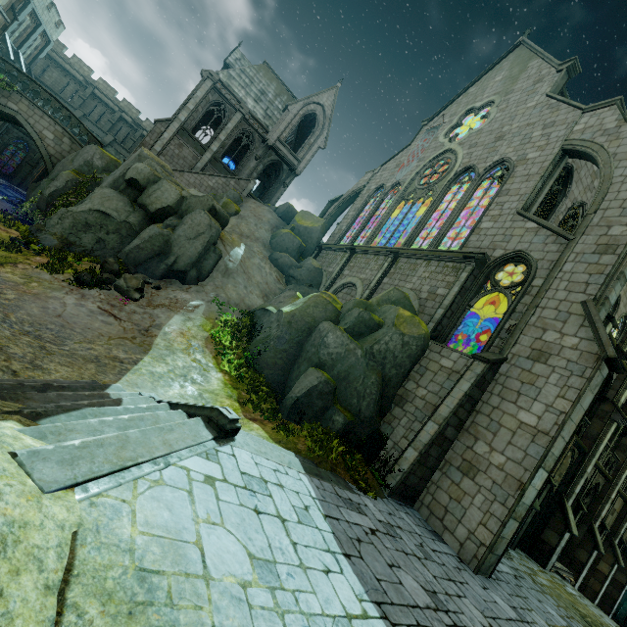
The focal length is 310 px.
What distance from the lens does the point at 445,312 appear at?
14367 millimetres

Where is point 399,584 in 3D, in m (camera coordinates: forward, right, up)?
(5.78, 1.58, -5.00)

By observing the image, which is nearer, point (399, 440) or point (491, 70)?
point (399, 440)

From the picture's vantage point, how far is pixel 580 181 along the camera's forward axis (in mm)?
17375

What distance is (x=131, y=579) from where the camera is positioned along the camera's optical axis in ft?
9.42

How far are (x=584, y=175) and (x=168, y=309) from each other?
2288 cm

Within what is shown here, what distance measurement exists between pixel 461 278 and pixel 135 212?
17.0 metres

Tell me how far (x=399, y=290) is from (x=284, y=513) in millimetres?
12055

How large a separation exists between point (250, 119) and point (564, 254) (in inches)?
1134

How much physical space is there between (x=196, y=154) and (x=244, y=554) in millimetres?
31945

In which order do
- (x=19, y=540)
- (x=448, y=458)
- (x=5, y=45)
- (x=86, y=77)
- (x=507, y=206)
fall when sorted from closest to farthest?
(x=19, y=540) < (x=448, y=458) < (x=507, y=206) < (x=5, y=45) < (x=86, y=77)

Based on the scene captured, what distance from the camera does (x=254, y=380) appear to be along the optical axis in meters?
12.7

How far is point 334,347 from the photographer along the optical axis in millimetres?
12477

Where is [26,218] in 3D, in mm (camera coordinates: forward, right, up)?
(19547, -17867, 5895)

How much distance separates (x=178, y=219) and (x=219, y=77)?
19802 millimetres

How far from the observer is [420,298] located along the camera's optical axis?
53.9 feet

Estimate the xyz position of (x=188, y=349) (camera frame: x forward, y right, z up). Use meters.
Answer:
(12.09, -4.82, -1.38)

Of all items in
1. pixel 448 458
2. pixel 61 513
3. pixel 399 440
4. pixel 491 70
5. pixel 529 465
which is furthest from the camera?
pixel 491 70

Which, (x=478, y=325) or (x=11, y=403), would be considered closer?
(x=11, y=403)

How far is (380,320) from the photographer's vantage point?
519 inches

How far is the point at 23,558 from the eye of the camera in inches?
94.0

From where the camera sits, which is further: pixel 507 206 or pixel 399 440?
pixel 507 206

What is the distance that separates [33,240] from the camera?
1327 centimetres
